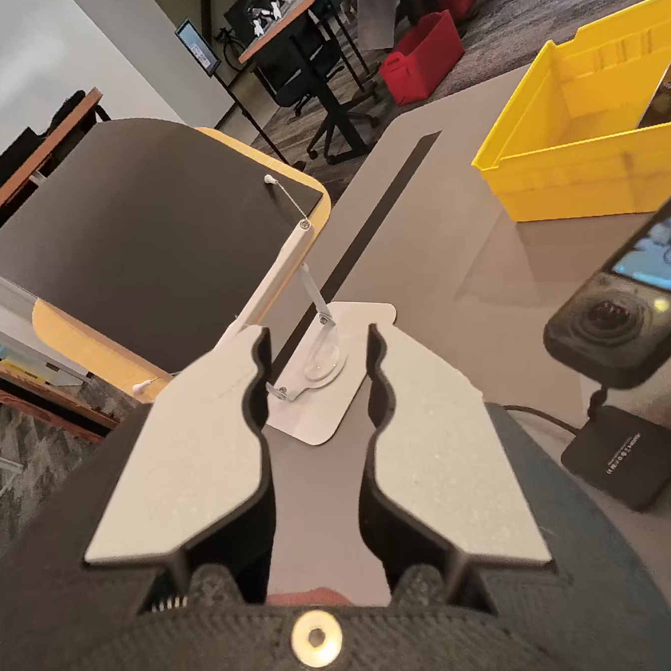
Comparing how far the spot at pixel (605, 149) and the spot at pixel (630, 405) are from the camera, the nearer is the spot at pixel (630, 405).
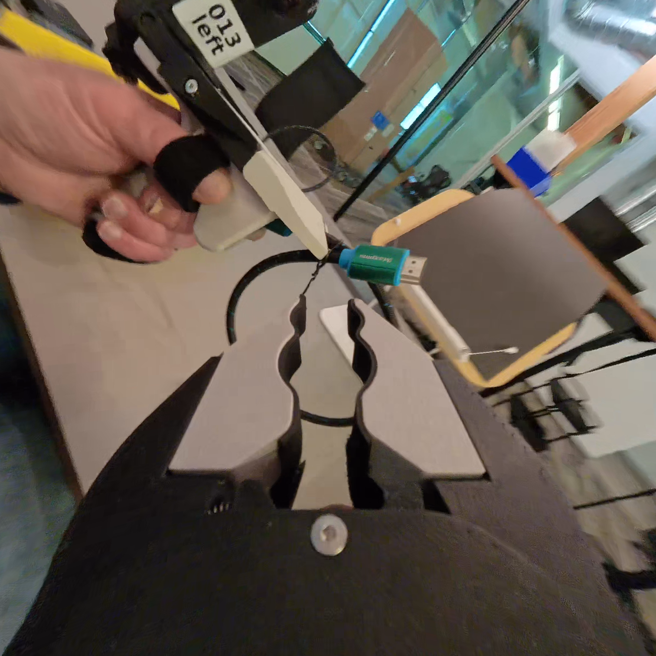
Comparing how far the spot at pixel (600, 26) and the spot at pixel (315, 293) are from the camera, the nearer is the spot at pixel (315, 293).
